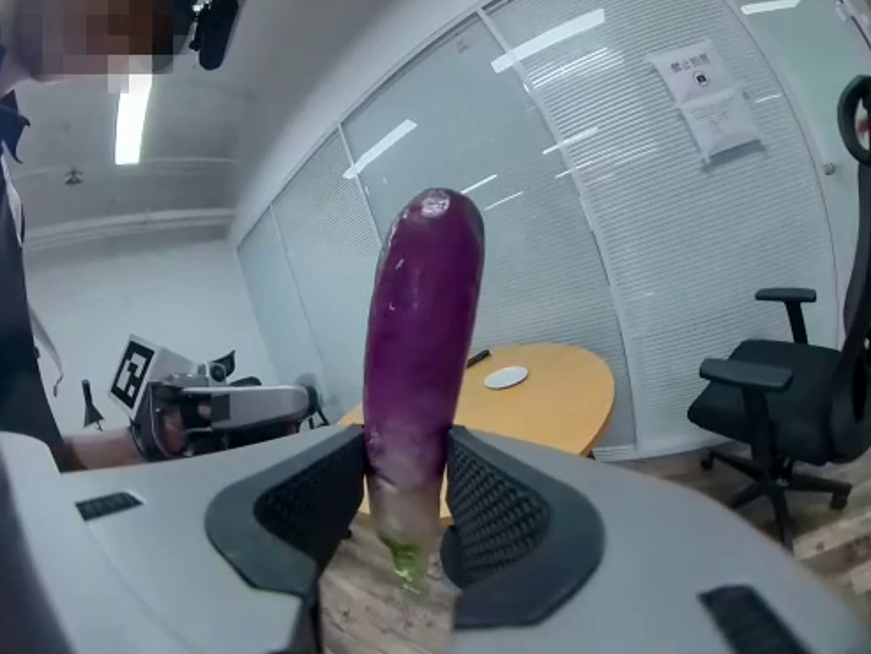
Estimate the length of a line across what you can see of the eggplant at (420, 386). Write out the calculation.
Actual size ≈ 3.9 cm
Endpoints: (364, 377), (458, 393)
Size in the image = √((458 − 364)² + (393 − 377)²) = 95 px
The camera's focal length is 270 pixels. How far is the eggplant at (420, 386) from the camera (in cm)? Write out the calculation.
Depth = focal length × actual size ÷ size in the image = 270 × 3.9 ÷ 95 = 11.1 cm
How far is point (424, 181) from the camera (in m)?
1.35
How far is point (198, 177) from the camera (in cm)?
264.7
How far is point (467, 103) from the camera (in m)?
1.11
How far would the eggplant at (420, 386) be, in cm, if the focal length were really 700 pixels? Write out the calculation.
Depth = focal length × actual size ÷ size in the image = 700 × 3.9 ÷ 95 = 28.7 cm
